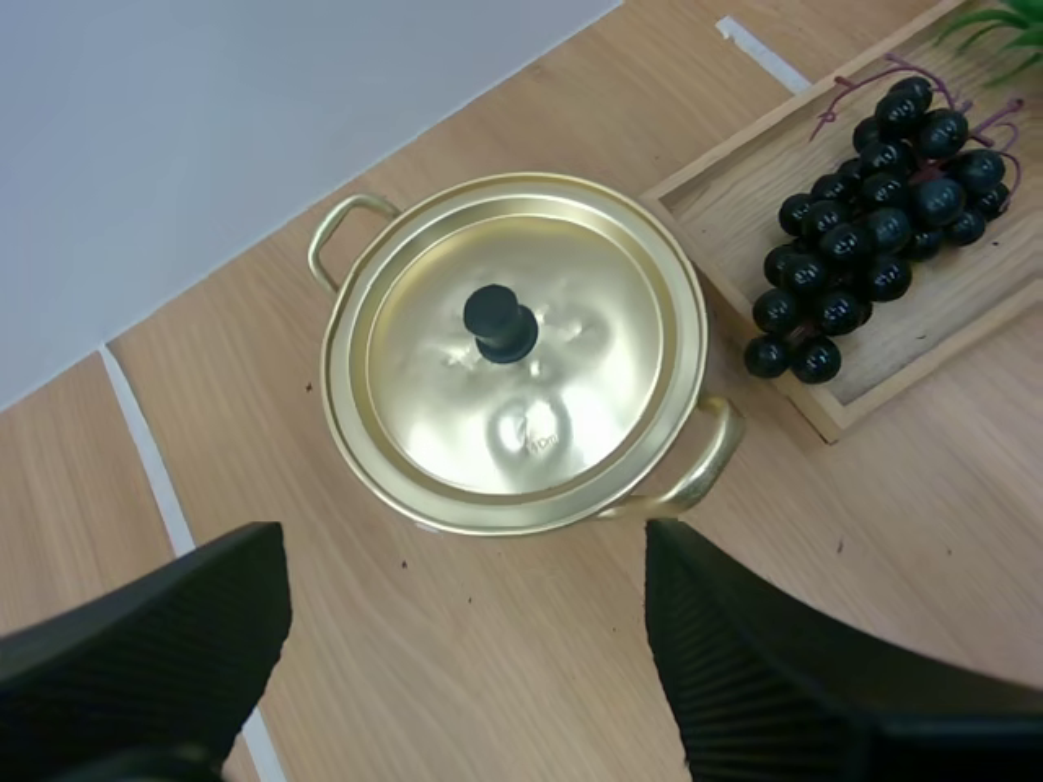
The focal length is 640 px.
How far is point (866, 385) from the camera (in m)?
0.30
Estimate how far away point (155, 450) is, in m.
0.38
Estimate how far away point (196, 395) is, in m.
0.39
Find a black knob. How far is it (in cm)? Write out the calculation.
Location: (506, 329)
Endpoints: (478, 291), (522, 356)
Span in the image = √((522 − 478)² + (356 − 291)²) = 78 px
Actual span ≈ 3.3 cm
Distance = focal length × actual span ÷ span in the image = 640 × 3.3 ÷ 78 = 27.1 cm
